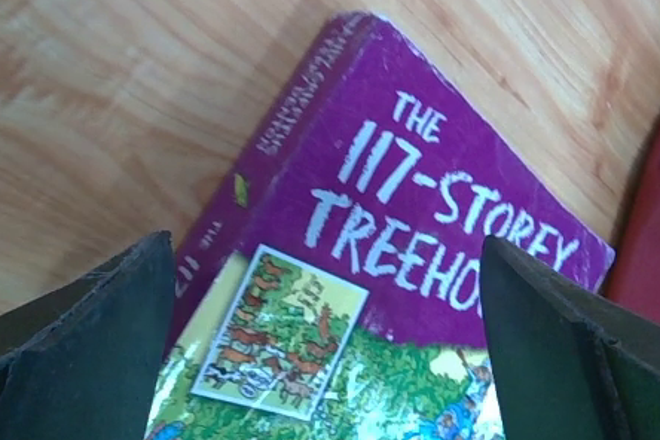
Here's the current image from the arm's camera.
Question: For alignment with the book near <403, 182>, is a rightward move of the end effector required? Reply YES or NO.
Answer: YES.

Question: How far forward until the jaws are level with the book near <403, 182> (cm)?
Answer: 2.8 centimeters.

